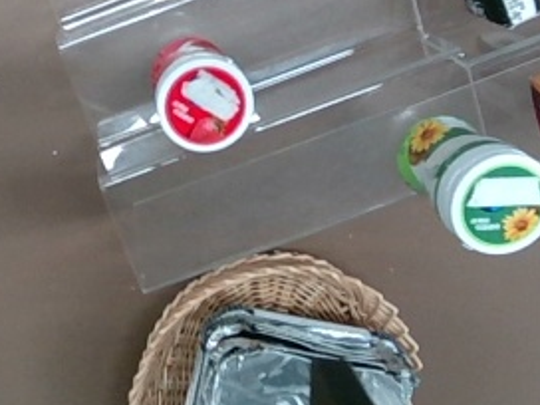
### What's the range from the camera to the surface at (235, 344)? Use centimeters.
57.6 cm

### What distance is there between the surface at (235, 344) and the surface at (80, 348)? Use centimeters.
14.3 cm

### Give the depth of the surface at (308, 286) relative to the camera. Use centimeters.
63.6 cm

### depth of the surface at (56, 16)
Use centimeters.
53.9 cm

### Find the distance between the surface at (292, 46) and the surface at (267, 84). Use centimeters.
3.4 cm

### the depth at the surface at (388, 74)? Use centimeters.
59.0 cm

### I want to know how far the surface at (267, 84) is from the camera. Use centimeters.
58.0 cm

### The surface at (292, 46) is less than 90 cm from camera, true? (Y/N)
Y

